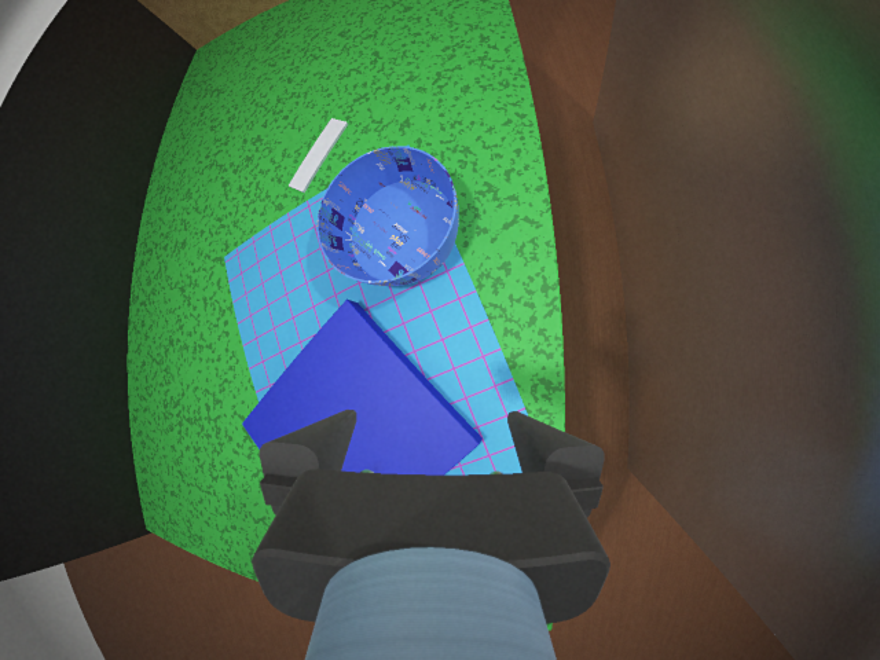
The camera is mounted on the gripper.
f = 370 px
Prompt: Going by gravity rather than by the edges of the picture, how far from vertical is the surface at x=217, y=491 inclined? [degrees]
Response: 90

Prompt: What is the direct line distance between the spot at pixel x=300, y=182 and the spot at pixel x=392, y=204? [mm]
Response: 148

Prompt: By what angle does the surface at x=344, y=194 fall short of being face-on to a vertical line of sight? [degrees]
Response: 81

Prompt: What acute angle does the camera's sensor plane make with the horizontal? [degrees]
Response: 14

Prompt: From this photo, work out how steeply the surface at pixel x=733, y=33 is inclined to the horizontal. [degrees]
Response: 90

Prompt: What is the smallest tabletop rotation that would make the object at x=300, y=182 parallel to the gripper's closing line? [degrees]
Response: 61

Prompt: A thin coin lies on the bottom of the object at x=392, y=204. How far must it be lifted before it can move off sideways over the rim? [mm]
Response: 60

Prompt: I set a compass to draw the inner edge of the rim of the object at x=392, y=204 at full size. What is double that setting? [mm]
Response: 144

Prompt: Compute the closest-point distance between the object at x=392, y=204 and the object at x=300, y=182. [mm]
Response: 94

